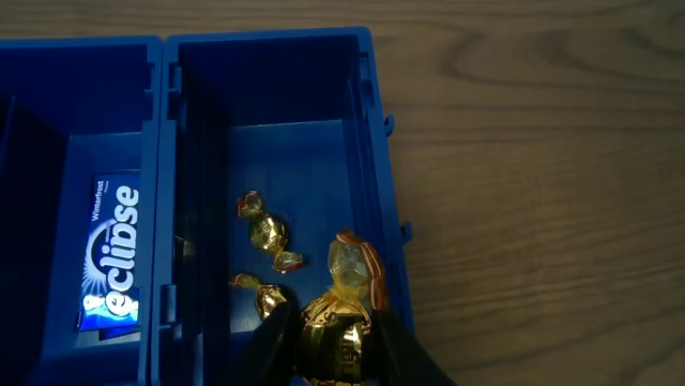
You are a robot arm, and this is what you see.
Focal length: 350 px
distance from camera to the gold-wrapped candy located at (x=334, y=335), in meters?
Approx. 0.081 meters.
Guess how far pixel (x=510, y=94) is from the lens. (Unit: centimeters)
Approx. 27.3 centimeters.
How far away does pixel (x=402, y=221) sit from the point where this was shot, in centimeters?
Approx. 23.5 centimeters.
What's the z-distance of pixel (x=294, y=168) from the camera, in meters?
Approx. 0.234 meters.
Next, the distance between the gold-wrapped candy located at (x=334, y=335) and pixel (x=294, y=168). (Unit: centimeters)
Approx. 16.4 centimeters.
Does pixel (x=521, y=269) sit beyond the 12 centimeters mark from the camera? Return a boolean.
True
